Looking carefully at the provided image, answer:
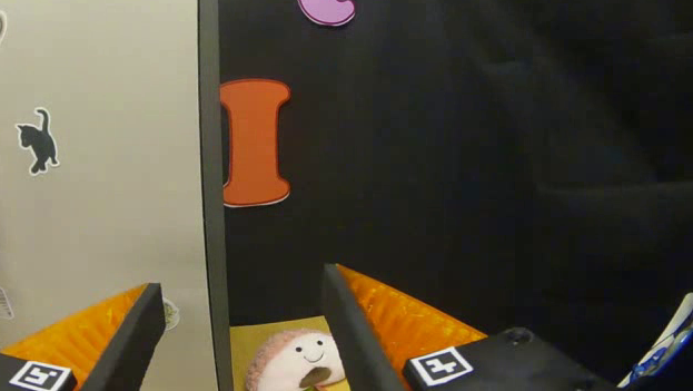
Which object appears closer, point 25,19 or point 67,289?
point 25,19

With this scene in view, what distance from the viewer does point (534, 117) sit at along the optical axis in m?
0.794

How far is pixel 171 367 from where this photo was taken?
11.06 inches

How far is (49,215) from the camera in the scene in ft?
0.669

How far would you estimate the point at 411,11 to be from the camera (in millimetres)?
855

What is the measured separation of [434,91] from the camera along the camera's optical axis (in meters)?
0.922

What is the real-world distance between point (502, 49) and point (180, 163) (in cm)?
88.3

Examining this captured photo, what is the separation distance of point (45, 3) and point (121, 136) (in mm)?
147

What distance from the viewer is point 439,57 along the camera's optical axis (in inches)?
35.86

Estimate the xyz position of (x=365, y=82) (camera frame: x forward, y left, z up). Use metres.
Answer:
(0.840, -0.056, 0.305)

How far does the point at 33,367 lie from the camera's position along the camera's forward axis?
5.7 centimetres

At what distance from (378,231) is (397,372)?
0.874m

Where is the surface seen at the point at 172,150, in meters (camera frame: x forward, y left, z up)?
(0.241, 0.128, 0.036)

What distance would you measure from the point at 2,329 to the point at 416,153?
93.2 cm

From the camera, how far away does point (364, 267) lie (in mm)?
979

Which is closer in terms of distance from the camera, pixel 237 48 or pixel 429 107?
pixel 237 48

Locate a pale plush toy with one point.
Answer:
(294, 364)

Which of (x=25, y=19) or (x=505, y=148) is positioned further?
(x=505, y=148)
